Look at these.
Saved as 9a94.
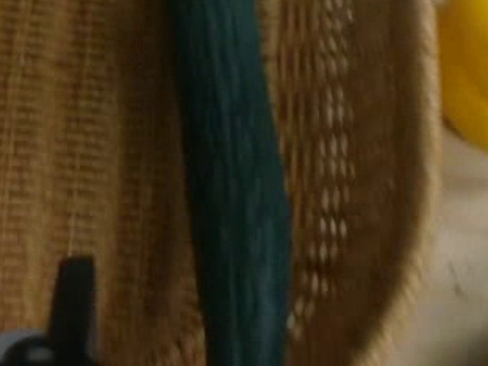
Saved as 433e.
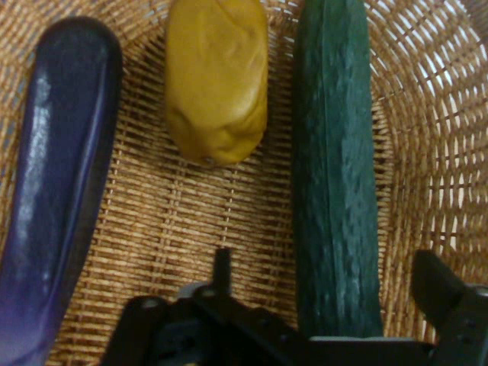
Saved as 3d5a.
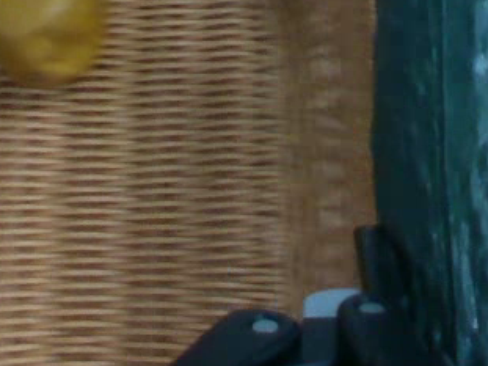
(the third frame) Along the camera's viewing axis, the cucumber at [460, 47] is 15.0 centimeters out.
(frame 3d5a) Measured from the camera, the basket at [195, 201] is 39.5 centimeters away.
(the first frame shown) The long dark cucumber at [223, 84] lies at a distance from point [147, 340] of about 10.3 centimeters.
